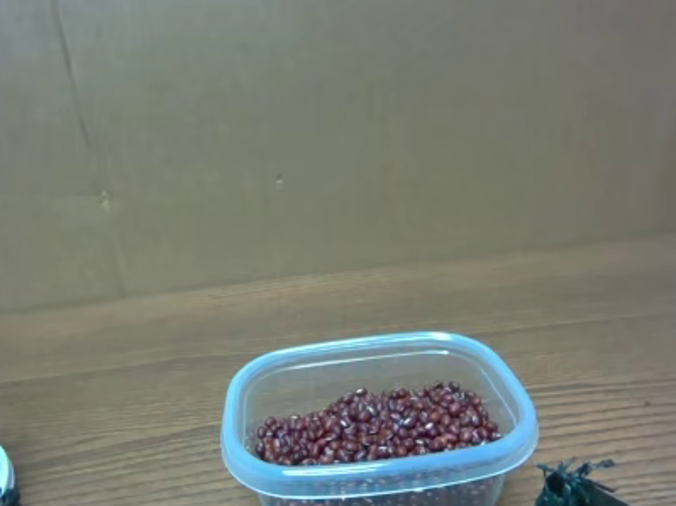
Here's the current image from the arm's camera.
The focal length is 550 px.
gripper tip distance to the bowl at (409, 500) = 0.191 m.
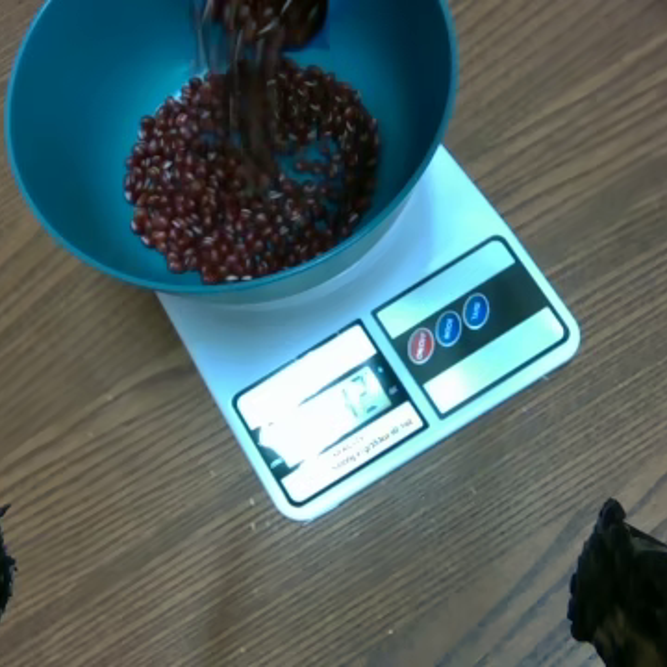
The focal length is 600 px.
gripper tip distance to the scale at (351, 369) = 0.171 m.
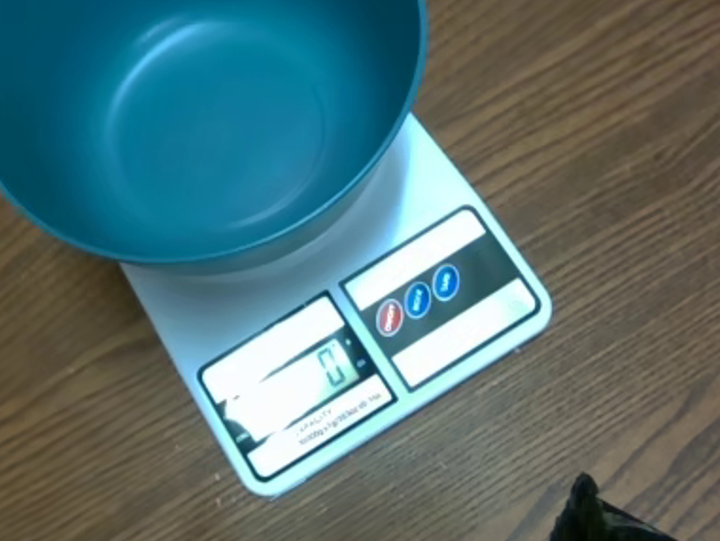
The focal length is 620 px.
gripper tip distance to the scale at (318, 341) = 0.171 m.
